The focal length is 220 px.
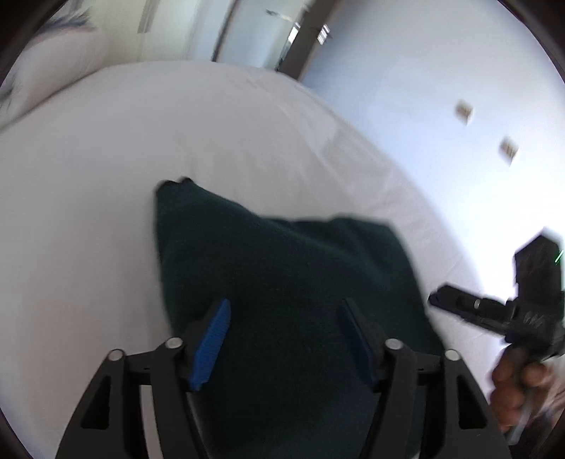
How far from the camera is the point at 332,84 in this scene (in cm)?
145.1

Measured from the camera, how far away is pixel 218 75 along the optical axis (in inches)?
25.86

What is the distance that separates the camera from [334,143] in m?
0.458

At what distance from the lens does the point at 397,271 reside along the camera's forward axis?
211 millimetres

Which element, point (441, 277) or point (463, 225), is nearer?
point (441, 277)

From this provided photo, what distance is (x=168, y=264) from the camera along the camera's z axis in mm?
144

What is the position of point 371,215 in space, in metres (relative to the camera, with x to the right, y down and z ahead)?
(0.138, -0.023, 0.318)

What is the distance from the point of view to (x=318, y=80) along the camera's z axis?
152.0 cm

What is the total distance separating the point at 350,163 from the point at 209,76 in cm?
63.1

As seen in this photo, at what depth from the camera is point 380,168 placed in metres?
0.451

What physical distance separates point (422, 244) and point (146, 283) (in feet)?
1.278

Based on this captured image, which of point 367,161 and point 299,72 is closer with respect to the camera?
point 367,161

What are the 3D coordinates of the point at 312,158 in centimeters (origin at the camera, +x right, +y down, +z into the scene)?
(5.3, -12.9, 37.5)

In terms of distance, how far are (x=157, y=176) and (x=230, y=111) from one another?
27.3cm

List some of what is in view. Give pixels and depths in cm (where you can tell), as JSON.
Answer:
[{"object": "dark green garment", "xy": [283, 261]}, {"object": "white bed sheet", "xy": [106, 176], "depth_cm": 20.4}]

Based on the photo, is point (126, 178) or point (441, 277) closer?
point (126, 178)

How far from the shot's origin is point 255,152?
0.330 metres

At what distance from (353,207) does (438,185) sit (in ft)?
3.423
